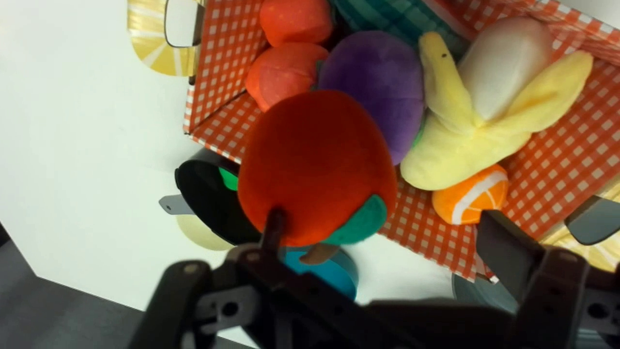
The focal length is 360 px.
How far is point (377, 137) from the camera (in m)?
0.165
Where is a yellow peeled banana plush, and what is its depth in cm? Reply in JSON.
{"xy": [460, 150], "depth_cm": 21.3}
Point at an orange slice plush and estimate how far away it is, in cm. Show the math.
Pixel: (470, 196)
Edge pixels: (438, 214), (507, 184)
Span in pixels = sqrt((507 - 438)^2 + (214 - 184)^2) = 75 px
Physical span ≈ 5.2 cm
Depth = focal length * physical span / span in pixels = 360 * 5.2 / 75 = 25.0 cm
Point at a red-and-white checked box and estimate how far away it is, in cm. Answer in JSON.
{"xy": [223, 54], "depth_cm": 25.7}
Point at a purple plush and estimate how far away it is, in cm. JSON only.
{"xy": [375, 82], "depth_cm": 19.9}
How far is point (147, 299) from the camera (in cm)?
70.8
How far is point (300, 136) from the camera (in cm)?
15.6
